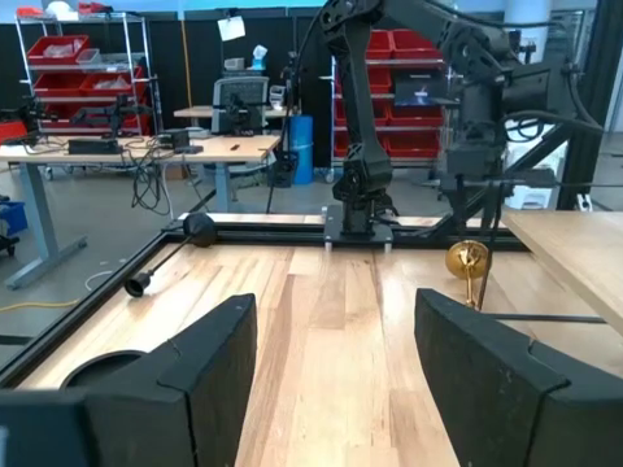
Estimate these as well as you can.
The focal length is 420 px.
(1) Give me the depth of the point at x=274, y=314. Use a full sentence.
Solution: The point at x=274, y=314 lies at roughly 56.3 centimetres from the camera.
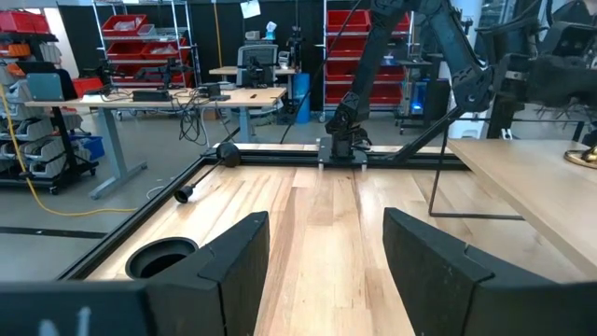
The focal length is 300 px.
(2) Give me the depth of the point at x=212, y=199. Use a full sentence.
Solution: The point at x=212, y=199 lies at roughly 62.6 centimetres from the camera.
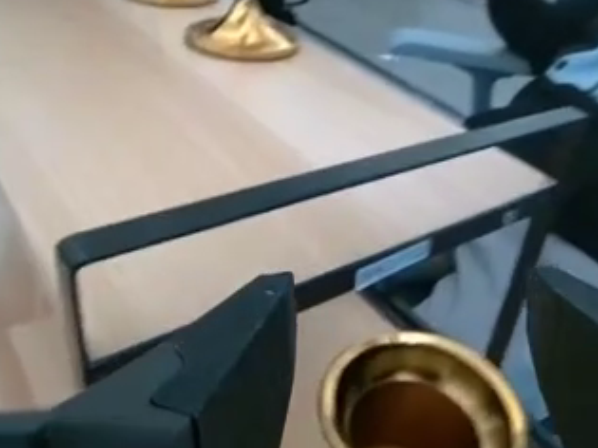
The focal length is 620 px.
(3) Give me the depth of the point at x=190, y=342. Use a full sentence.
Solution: The point at x=190, y=342 lies at roughly 7.7 centimetres from the camera.
